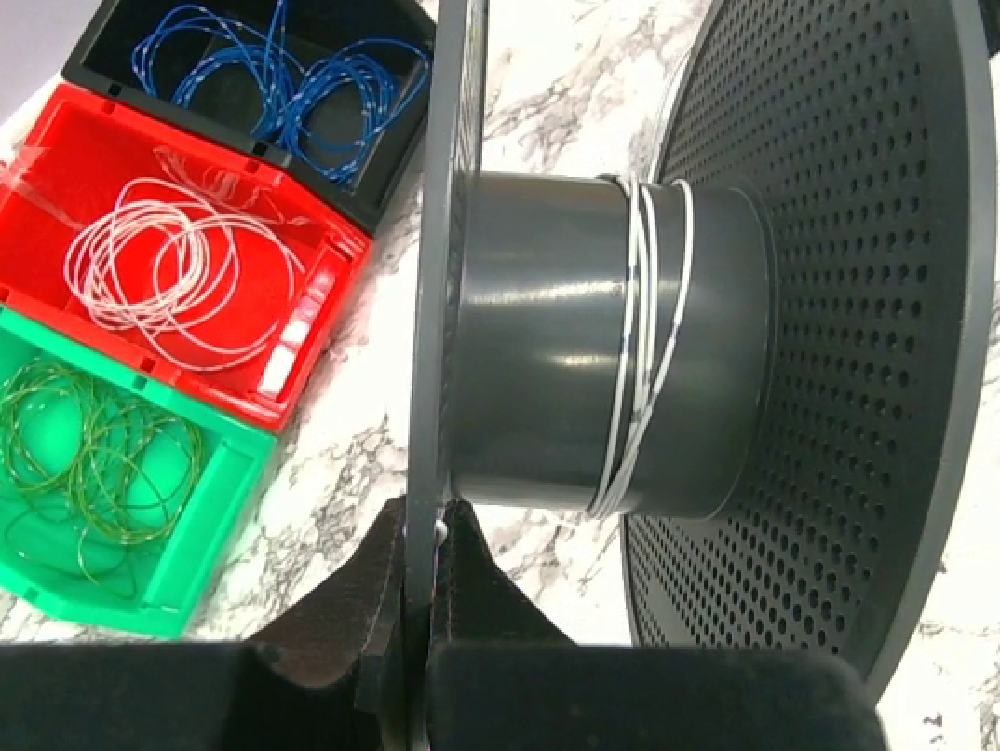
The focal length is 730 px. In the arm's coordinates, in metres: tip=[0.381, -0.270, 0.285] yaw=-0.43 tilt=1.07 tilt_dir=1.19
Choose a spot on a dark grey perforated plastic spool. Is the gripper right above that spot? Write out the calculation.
Dark grey perforated plastic spool: pixel (837, 94)
Going straight down, the gripper lands at: (498, 551)
Offset right in the picture ≈ 0.074 m
Offset up in the picture ≈ 0.068 m
Picture right, in the arm's axes = (cos(yaw), sin(yaw)) = (cos(-0.43), sin(-0.43)) = (0.909, -0.417)
Picture up, in the arm's axes = (-sin(yaw), cos(yaw)) = (0.417, 0.909)
Move = offset right * picture right + offset up * picture up = 0.074 * (0.909, -0.417) + 0.068 * (0.417, 0.909) = (0.096, 0.031) m
Target = tip + move = (0.381, -0.270) + (0.096, 0.031) = (0.477, -0.239) m
Distance to move = sqrt(0.096^2 + 0.031^2) = 0.101 m
Lined up (within 0.02 m)? 0.101 >= 0.02, so no
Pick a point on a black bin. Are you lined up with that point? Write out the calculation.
Black bin: pixel (339, 6)
Going straight down, the gripper lands at: (498, 551)
Offset right in the picture ≈ -0.083 m
Offset up in the picture ≈ 0.302 m
Picture right, in the arm's axes = (cos(yaw), sin(yaw)) = (cos(-0.43), sin(-0.43)) = (0.909, -0.417)
Picture up, in the arm's axes = (-sin(yaw), cos(yaw)) = (0.417, 0.909)
Move = offset right * picture right + offset up * picture up = -0.083 * (0.909, -0.417) + 0.302 * (0.417, 0.909) = (0.050, 0.309) m
Target = tip + move = (0.381, -0.270) + (0.050, 0.309) = (0.431, 0.039) m
Distance to move = sqrt(0.050^2 + 0.309^2) = 0.313 m
Lined up (within 0.02 m)? 0.313 >= 0.02, so no
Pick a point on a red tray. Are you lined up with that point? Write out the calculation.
Red tray: pixel (88, 146)
Going straight down, the gripper lands at: (498, 551)
Offset right in the picture ≈ -0.223 m
Offset up in the picture ≈ 0.221 m
Picture right, in the arm's axes = (cos(yaw), sin(yaw)) = (cos(-0.43), sin(-0.43)) = (0.909, -0.417)
Picture up, in the arm's axes = (-sin(yaw), cos(yaw)) = (0.417, 0.909)
Move = offset right * picture right + offset up * picture up = -0.223 * (0.909, -0.417) + 0.221 * (0.417, 0.909) = (-0.111, 0.294) m
Target = tip + move = (0.381, -0.270) + (-0.111, 0.294) = (0.270, 0.024) m
Distance to move = sqrt((-0.111)^2 + 0.294^2) = 0.314 m
Lined up (within 0.02 m)? 0.314 >= 0.02, so no
